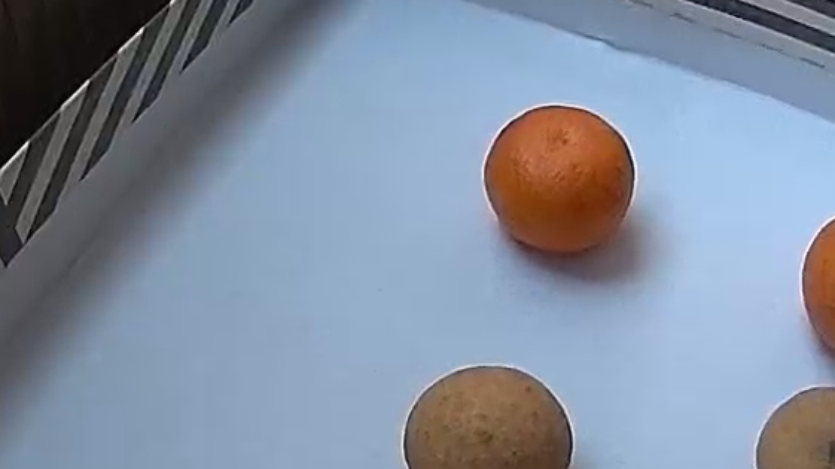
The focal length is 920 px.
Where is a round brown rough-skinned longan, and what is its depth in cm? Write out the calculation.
Position in the image: (490, 442)
Edge pixels: (412, 410), (569, 465)
Apparent size = sqrt((569 - 412)^2 + (465 - 410)^2) = 166 px
Real size ≈ 2.8 cm
Distance = focal length * real size / apparent size = 920 * 2.8 / 166 = 15.5 cm
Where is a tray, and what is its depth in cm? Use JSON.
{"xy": [209, 289], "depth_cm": 19.3}
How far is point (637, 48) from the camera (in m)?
0.237
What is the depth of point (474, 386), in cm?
14.9
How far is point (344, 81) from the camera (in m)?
0.232
